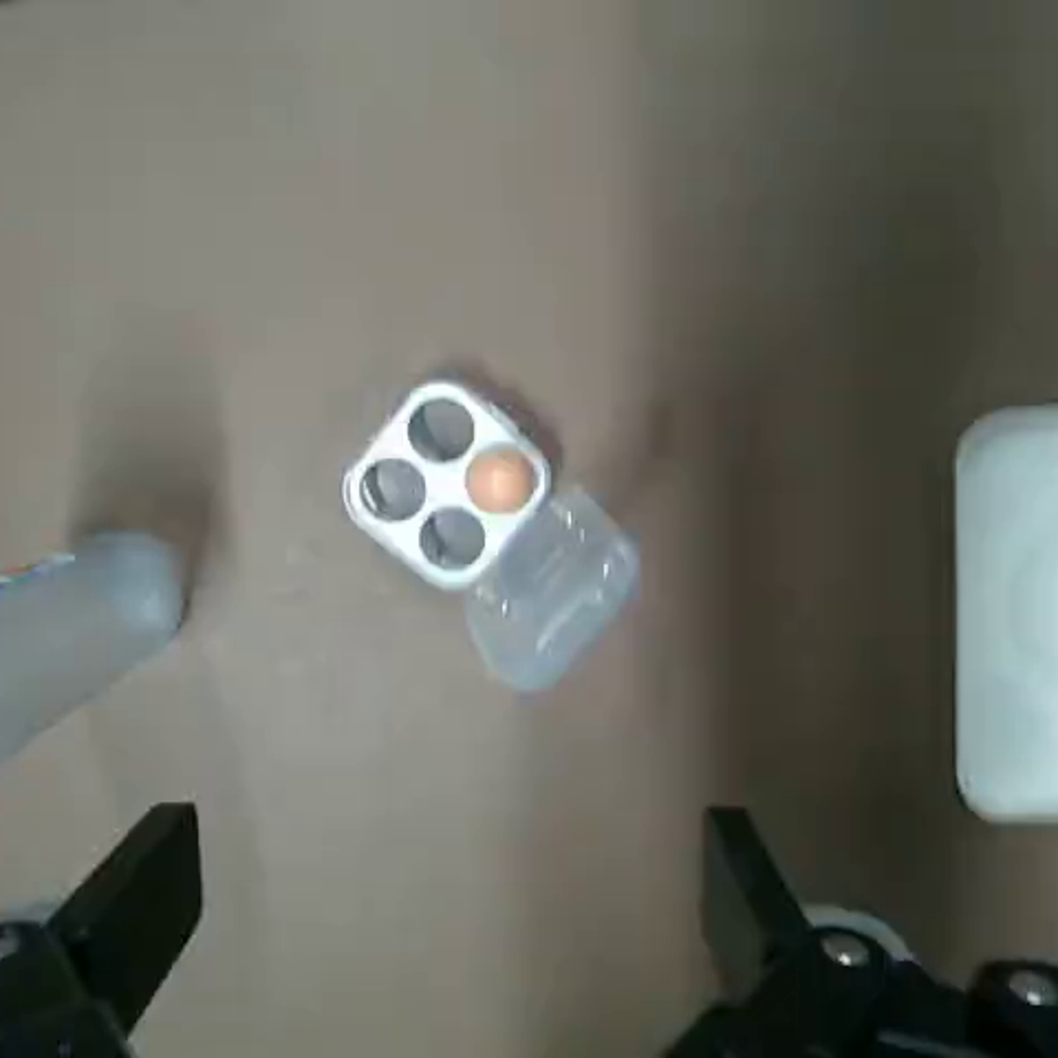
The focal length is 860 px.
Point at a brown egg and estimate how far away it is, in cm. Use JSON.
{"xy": [501, 479], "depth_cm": 49.2}
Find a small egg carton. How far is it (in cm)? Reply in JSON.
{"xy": [406, 497], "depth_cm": 53.2}
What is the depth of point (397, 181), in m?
0.521
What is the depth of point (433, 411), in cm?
53.8
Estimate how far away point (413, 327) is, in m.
0.534
